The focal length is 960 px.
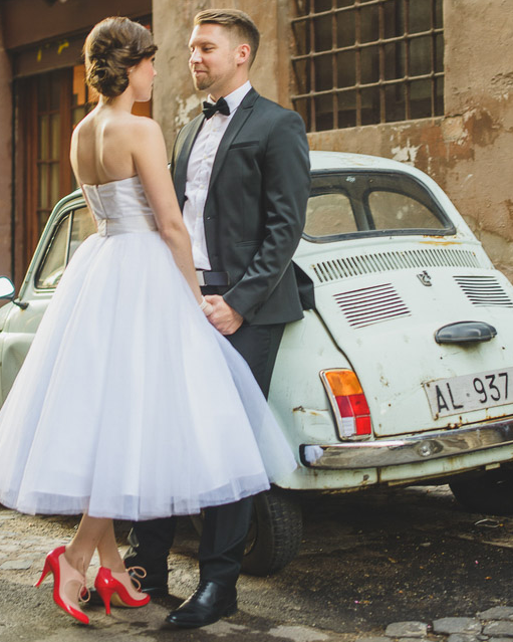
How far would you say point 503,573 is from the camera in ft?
12.6

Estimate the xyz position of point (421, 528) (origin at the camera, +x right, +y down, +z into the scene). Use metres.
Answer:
(0.78, 0.98, 4.54)

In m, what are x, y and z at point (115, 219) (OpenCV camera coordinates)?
(-0.49, -0.35, 3.34)

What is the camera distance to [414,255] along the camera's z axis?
4.25 metres

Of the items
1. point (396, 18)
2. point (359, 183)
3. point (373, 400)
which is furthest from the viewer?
point (396, 18)

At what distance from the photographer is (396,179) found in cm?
470

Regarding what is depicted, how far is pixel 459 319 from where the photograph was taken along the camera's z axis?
3905 millimetres

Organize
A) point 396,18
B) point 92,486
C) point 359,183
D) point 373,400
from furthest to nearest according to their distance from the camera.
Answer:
point 396,18
point 359,183
point 373,400
point 92,486

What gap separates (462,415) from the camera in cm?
370

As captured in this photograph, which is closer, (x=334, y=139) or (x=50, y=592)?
(x=50, y=592)

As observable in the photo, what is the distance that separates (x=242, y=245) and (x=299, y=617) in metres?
1.34

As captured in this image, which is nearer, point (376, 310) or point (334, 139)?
point (376, 310)

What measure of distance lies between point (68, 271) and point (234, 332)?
0.65 m

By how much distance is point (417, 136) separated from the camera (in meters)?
7.13

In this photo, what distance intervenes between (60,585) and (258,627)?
0.69 meters

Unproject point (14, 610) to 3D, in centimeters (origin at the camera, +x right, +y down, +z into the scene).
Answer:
(-89, 106, 354)

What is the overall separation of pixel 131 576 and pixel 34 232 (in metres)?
8.00

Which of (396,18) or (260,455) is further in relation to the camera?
(396,18)

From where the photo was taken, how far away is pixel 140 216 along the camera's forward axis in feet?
10.9

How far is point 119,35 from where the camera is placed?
324 cm

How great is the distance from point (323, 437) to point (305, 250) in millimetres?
941

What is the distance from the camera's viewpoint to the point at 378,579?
3.82 m

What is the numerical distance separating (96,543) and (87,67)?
65.9 inches
